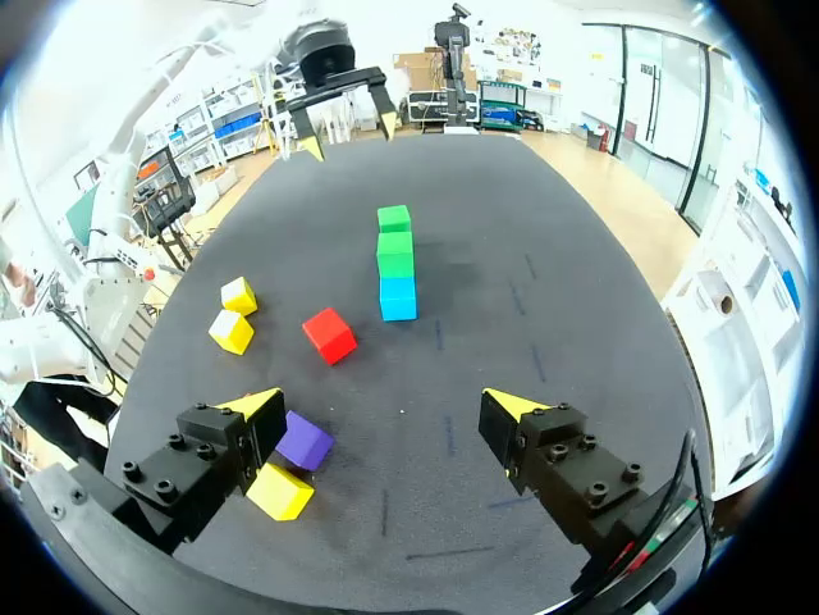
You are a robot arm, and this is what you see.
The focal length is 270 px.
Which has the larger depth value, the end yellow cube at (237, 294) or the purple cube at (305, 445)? The end yellow cube is deeper.
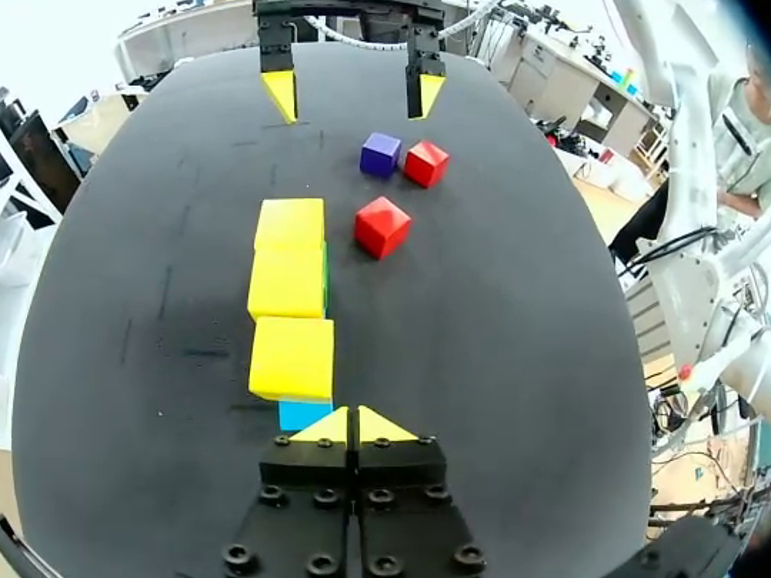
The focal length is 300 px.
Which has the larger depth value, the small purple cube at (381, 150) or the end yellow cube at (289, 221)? The small purple cube is deeper.
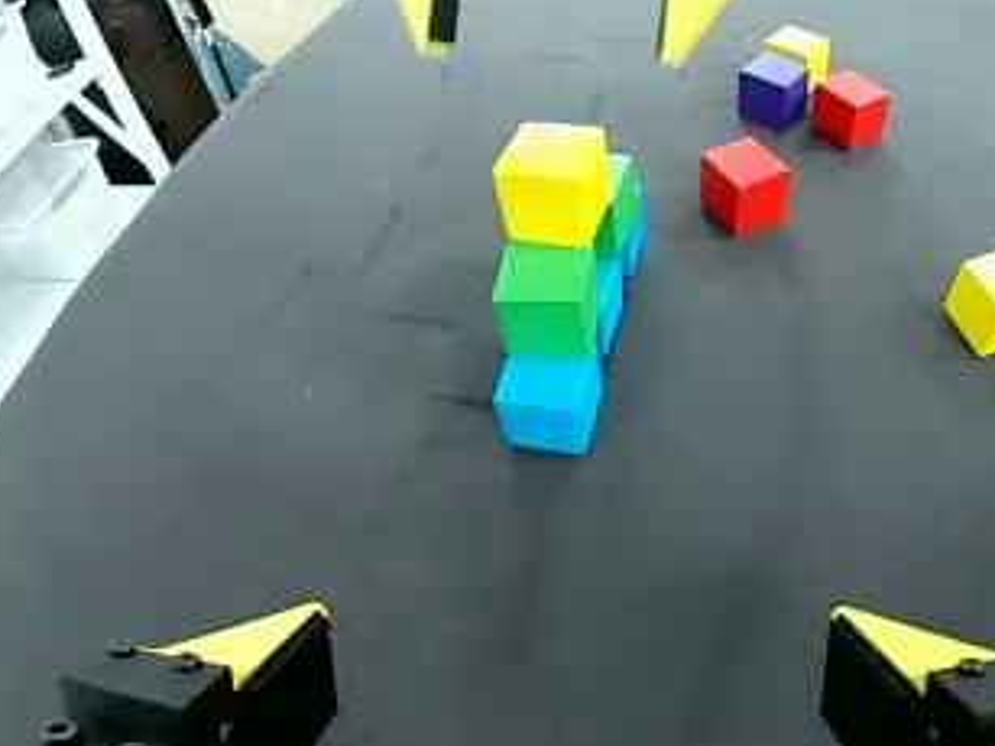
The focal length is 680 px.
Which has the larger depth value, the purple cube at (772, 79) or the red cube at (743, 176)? The purple cube is deeper.
